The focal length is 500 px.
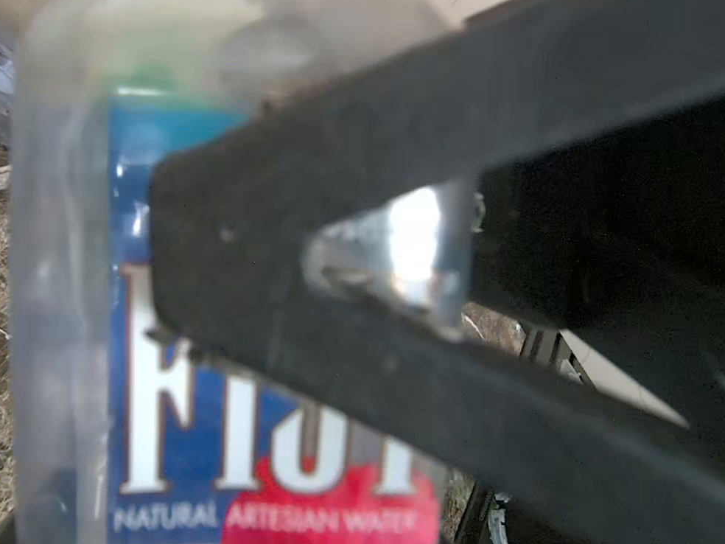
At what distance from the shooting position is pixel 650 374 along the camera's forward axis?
0.104 m

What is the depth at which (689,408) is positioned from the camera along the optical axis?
97 mm

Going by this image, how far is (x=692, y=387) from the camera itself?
3.78 inches

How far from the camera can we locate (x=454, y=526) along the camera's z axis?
455mm

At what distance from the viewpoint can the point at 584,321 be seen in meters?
0.120

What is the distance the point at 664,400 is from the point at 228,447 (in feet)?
0.255

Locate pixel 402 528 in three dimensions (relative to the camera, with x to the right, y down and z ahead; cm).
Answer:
(0.3, 2.6, 6.2)

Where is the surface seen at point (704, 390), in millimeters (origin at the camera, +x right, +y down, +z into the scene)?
(48, 16, 94)

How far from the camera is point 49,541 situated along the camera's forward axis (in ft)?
0.169

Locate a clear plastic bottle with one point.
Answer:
[71,259]

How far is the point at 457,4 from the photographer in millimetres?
617

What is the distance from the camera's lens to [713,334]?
0.092 meters
